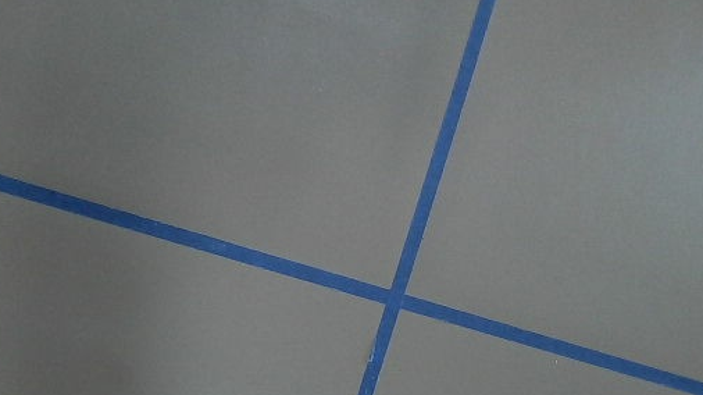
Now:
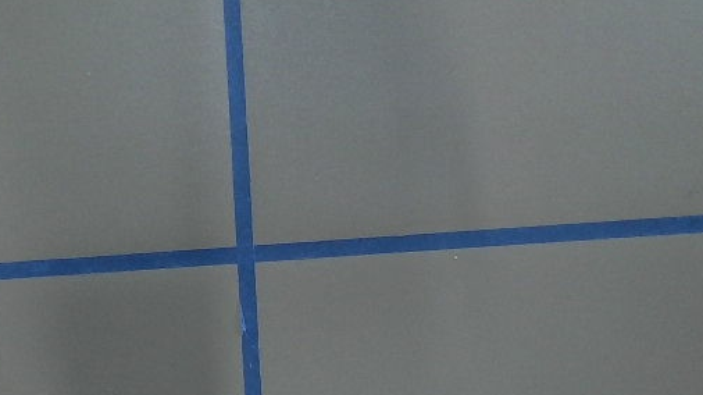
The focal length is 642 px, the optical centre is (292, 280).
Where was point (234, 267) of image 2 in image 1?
[382, 306]
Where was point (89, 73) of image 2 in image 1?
[320, 88]
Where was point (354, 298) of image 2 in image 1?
[467, 366]
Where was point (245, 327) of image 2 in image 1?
[372, 359]
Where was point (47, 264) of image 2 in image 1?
[224, 245]
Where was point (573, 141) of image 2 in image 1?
[676, 302]
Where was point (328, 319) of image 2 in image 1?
[440, 375]
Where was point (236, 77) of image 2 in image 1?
[443, 144]
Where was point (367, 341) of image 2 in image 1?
out of view
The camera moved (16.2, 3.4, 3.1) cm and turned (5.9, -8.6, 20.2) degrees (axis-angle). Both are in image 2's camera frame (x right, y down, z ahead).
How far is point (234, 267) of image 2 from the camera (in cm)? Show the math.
Same point in image 1: (382, 306)
Lens distortion: small
With the camera's turn undone = (382, 306) rotated by (-5.9, 8.6, -20.2) degrees = (498, 322)
Disparity in x = 498 - 234 = 264 px
Pixels from centre = 498 - 292 = 206 px
Depth = (focal length * move right - pixels from centre * move ahead) / disparity = (642 * 16.2 - 206 * 3.1) / 264 = (10400.4 - 638.6) / 264 = 9761.8 / 264 = 37.0 cm
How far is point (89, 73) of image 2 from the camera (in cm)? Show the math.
Same point in image 1: (320, 88)
Lens distortion: small
With the camera's turn undone = (320, 88) rotated by (-5.9, 8.6, -20.2) degrees = (358, 141)
Disparity in x = 358 - 89 = 269 px
Pixels from centre = 358 - 292 = 66 px
Depth = (focal length * move right - pixels from centre * move ahead) / disparity = (642 * 16.2 - 66 * 3.1) / 269 = (10400.4 - 204.6) / 269 = 10195.8 / 269 = 37.9 cm
